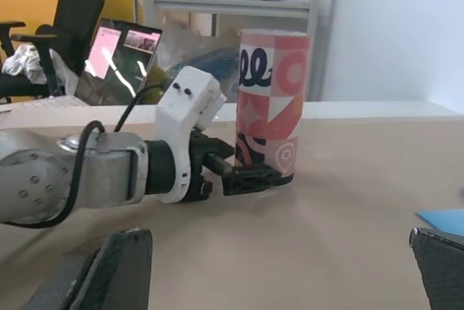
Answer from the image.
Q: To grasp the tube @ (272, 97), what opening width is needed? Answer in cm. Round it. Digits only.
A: 7
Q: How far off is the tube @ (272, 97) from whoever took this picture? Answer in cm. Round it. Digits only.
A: 37
